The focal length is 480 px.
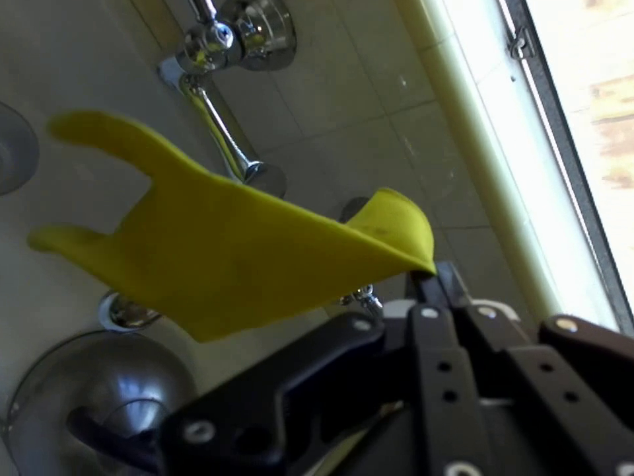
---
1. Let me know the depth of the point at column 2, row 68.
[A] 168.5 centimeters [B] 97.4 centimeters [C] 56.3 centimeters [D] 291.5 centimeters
[C]
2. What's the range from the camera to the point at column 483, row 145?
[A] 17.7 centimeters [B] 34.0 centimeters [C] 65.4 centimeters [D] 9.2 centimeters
[B]
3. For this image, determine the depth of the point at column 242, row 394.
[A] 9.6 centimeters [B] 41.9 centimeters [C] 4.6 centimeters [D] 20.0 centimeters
[A]
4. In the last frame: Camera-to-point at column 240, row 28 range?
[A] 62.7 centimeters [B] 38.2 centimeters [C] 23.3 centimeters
[B]
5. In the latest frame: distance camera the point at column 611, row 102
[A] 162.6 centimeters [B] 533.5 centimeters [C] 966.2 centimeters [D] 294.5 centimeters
[A]
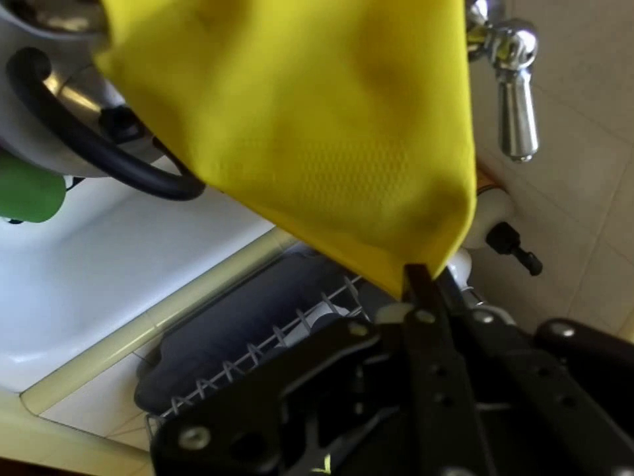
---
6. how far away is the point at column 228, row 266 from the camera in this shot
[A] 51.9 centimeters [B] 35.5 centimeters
[A]
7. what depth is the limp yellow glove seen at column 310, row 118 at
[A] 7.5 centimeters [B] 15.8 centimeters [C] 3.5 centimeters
[B]
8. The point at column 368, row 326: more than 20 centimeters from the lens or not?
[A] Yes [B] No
[B]
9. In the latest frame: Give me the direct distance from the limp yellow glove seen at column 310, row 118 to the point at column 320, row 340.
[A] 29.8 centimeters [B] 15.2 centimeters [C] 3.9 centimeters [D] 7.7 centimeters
[D]
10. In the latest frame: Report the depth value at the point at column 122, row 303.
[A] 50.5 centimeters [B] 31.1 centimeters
[A]
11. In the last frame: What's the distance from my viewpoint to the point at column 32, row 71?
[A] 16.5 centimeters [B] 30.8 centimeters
[B]
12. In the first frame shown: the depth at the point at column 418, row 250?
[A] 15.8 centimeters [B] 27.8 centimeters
[A]
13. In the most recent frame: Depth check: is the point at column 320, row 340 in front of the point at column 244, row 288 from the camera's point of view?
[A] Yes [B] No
[A]
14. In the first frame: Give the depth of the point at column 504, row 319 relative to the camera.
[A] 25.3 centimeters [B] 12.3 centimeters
[B]
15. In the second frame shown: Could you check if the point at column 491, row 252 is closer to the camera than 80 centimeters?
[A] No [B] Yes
[B]
